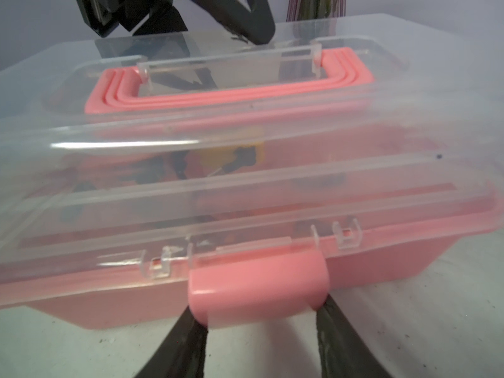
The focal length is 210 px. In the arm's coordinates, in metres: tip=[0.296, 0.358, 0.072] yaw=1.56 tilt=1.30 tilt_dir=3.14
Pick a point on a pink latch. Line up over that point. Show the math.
Pink latch: pixel (258, 287)
Spot straight below the gripper: (260, 306)
Offset right in the image ≈ 0.000 m
Offset up in the image ≈ -0.004 m
Image right, in the arm's axes = (cos(yaw), sin(yaw)) = (cos(1.56), sin(1.56)) = (0.011, 1.000)
Image up, in the arm's axes = (-sin(yaw), cos(yaw)) = (-1.000, 0.011)
Move = offset right * image right + offset up * image up = 0.000 * (0.011, 1.000) + (-0.004) * (-1.000, 0.011) = (0.004, 0.000) m
Target = tip + move = (0.296, 0.358) + (0.004, 0.000) = (0.300, 0.358) m
Length of the move = sqrt(0.004^2 + 0.000^2) = 0.004 m
Lined up already (within 0.02 m)? 0.004 < 0.02, so yes
